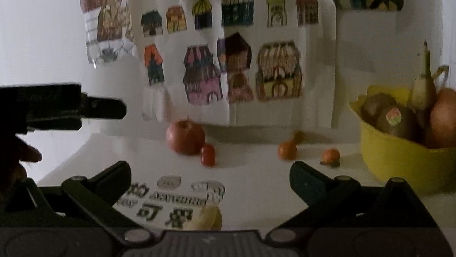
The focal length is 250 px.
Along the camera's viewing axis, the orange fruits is 0.383 m out.
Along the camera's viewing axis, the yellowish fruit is 0.238 m out.
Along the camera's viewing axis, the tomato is 0.406 m out.
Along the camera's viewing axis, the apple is 0.434 m out.
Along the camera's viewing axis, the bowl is 0.220 m out.
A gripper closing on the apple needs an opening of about 0.071 m.
